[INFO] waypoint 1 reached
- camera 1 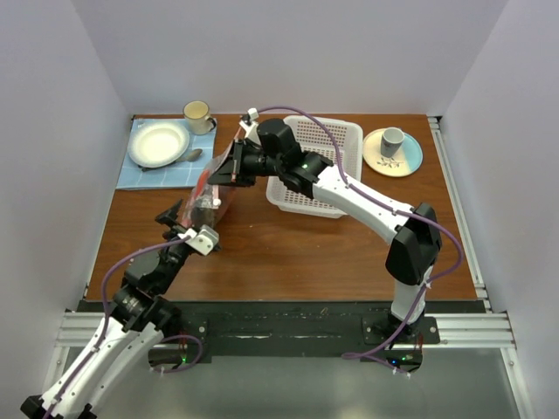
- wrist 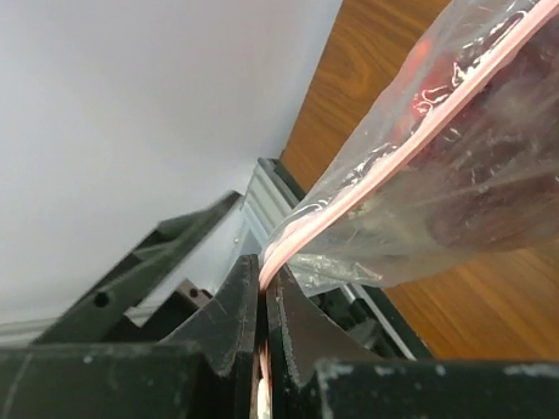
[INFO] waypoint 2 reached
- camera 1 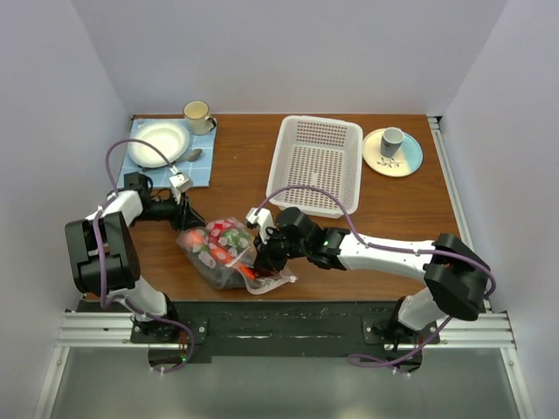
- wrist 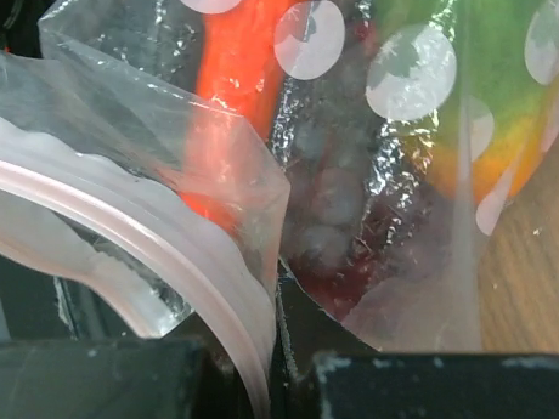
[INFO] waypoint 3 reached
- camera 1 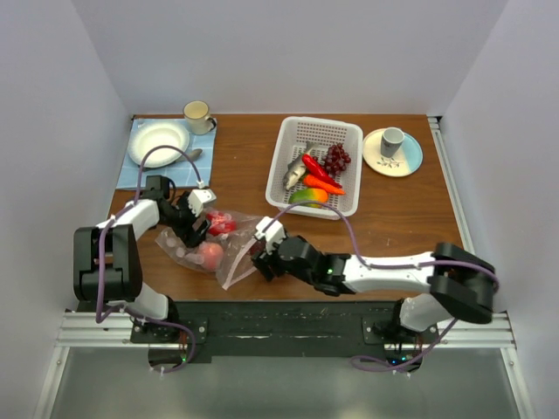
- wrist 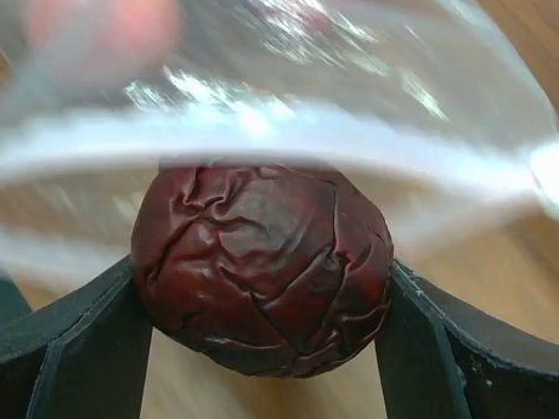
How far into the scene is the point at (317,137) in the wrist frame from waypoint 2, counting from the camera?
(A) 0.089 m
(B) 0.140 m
B
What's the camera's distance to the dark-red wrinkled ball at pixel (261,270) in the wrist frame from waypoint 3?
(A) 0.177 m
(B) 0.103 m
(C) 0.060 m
B
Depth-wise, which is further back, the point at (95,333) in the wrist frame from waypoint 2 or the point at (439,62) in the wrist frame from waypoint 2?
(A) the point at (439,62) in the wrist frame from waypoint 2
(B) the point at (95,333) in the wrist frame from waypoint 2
B
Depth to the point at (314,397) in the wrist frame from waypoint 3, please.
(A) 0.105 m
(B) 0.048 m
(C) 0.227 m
C
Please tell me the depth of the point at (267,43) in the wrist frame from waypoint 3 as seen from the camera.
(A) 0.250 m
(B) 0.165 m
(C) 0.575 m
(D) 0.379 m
A
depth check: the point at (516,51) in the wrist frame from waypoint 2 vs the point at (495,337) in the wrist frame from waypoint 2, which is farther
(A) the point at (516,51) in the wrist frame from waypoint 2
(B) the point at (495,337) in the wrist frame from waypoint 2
B
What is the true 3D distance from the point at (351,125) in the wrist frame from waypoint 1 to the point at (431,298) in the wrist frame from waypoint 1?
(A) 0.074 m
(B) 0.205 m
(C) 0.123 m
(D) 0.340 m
B
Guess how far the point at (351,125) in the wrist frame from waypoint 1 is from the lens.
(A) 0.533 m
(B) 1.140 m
A
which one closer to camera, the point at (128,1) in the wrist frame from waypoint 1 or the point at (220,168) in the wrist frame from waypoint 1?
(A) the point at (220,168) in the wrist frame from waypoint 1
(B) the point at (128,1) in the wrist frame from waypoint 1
B
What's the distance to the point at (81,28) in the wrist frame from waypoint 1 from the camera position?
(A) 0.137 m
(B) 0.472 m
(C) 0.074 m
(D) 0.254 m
B
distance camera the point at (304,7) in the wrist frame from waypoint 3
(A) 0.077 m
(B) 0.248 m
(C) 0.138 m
B
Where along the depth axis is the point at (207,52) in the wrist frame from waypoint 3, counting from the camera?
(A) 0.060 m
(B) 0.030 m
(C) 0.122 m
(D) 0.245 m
D
